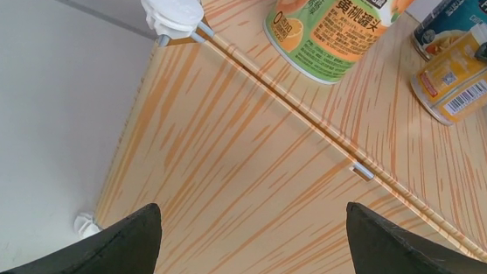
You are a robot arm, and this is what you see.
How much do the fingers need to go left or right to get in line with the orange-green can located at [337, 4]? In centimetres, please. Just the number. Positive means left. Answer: -5.1
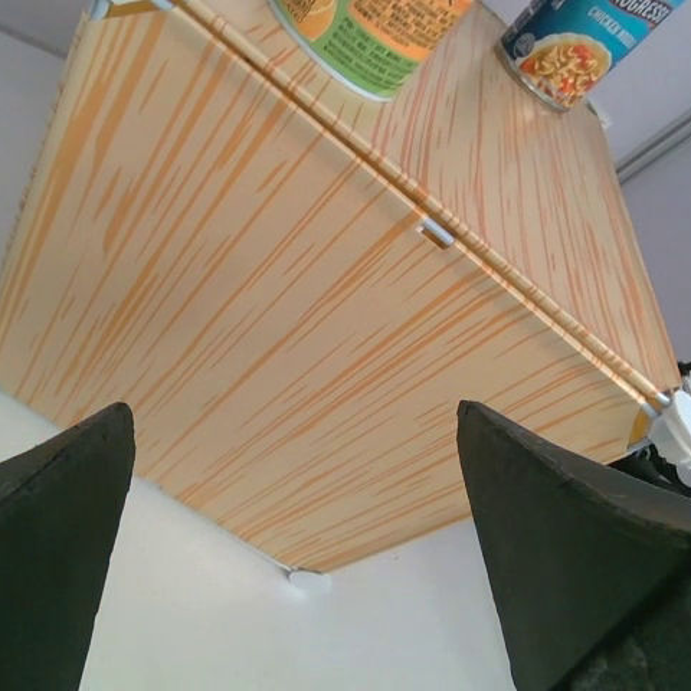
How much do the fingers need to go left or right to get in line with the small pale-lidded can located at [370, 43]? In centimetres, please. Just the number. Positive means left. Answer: -3.1
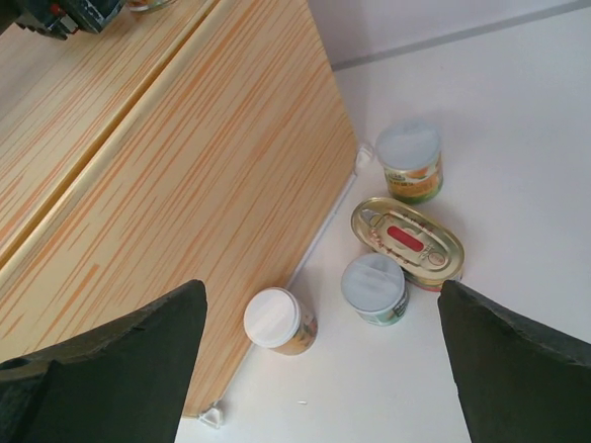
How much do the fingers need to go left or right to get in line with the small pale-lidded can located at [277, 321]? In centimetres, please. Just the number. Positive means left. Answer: +5.1
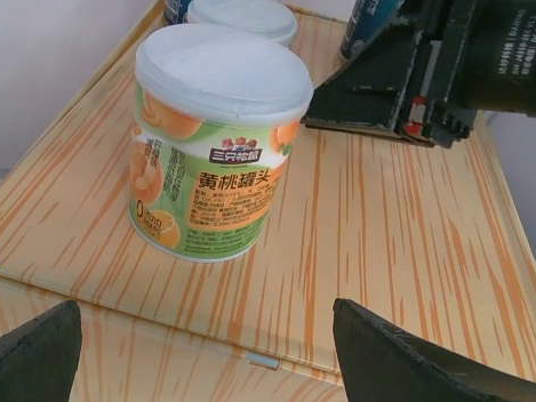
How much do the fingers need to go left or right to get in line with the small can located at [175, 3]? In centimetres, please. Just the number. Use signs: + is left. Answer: +2.7
